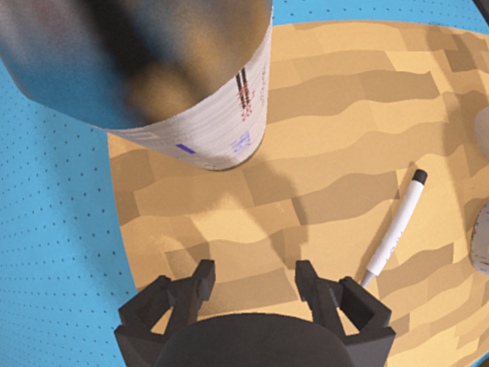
(1) Relative to the gripper, is the bottle on the left? Reply YES or NO.
Solution: YES
(2) Please give the horizontal and the vertical move that line up the jaws with the pen.
Solution: 97 millimetres to the right; 25 millimetres up
(3) Robot, how far are your fingertips from the point at (475, 137)?
Solution: 231 millimetres
(4) What lateral correction lines the TCP up with the point at (463, 147)?
Solution: 187 millimetres to the right
(5) How far to the side of the end effector does the point at (127, 218) lie?
Solution: 95 millimetres to the left
